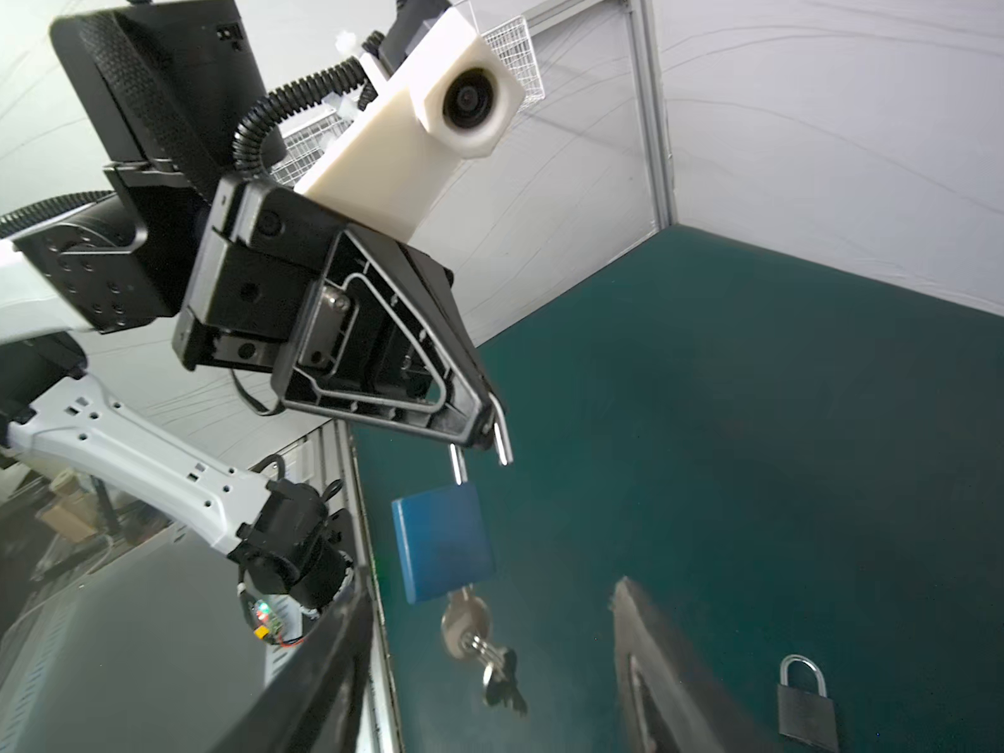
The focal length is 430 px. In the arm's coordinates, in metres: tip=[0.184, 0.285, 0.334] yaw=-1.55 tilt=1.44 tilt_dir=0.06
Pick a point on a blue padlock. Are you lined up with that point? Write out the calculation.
Blue padlock: pixel (440, 545)
Going straight down, the gripper lands: below the image
Gap right in the image ≈ -0.017 m
Gap up in the image ≈ 0.022 m
Image right, in the arm's axes = (cos(yaw), sin(yaw)) = (cos(-1.55), sin(-1.55)) = (0.021, -1.000)
Image up, in the arm's axes = (-sin(yaw), cos(yaw)) = (1.000, 0.021)
Move = gap right × image right + gap up × image up = -0.017 × (0.021, -1.000) + 0.022 × (1.000, 0.021) = (0.022, 0.017) m
Target = tip + move = (0.184, 0.285) + (0.022, 0.017) = (0.206, 0.302) m
Distance to move = √(0.022² + 0.017²) = 0.028 m
Lined up (within 0.02 m)? 0.028 ≥ 0.02, so no
